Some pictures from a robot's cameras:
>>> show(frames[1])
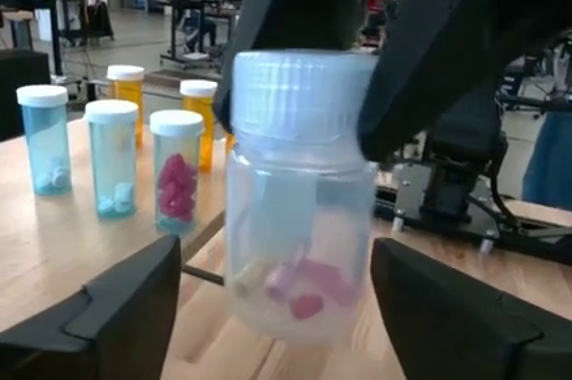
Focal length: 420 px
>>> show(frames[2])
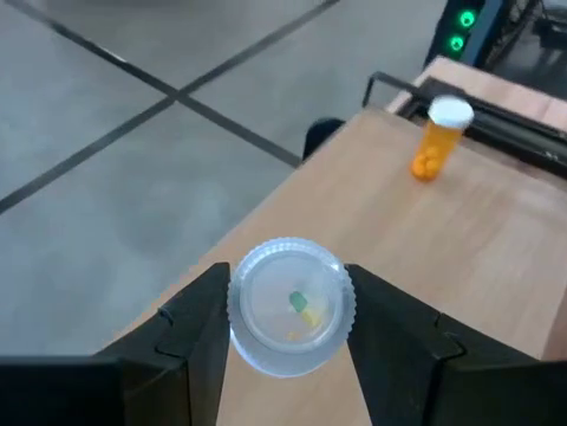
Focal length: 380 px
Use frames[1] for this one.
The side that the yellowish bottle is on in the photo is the left.
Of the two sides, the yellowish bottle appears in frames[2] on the right.
